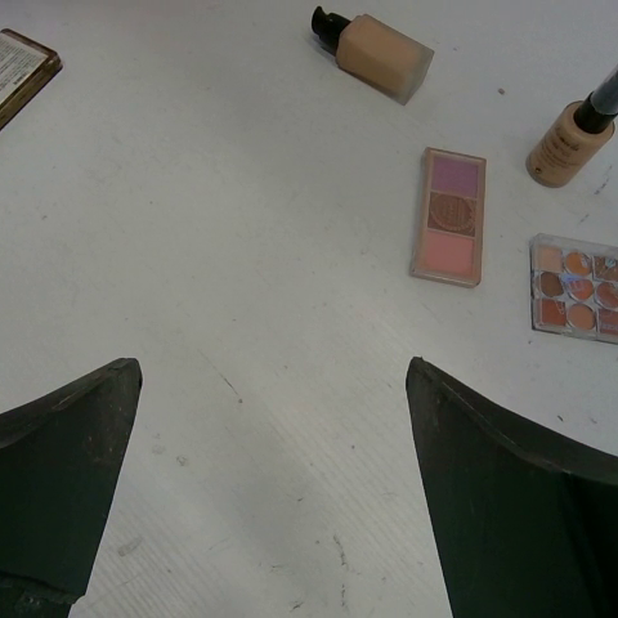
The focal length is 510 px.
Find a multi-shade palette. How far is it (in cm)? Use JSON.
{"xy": [581, 290], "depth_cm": 34.6}
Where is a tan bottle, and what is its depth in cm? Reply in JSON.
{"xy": [389, 61], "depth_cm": 37.9}
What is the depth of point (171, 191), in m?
0.35
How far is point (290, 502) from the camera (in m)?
0.29
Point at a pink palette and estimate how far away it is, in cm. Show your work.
Position in the image: (449, 237)
Edge pixels: (423, 214), (481, 221)
Size in the image = sqrt((481 - 423)^2 + (221 - 214)^2) = 58 px
Real size ≈ 4.2 cm
Distance from the camera = focal length * real size / size in the image = 510 * 4.2 / 58 = 36.9 cm
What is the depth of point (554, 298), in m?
0.34
